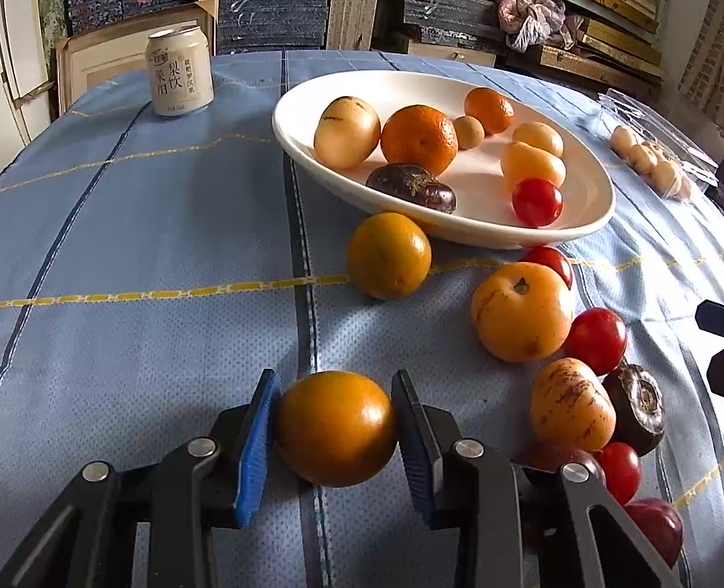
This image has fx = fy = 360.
sensor-to-spot at pixel 424,83 distance: 31.8cm.
the spot at pixel 149,363 depth estimate: 13.4cm.
distance camera to the spot at pixel 560,53: 96.8cm.
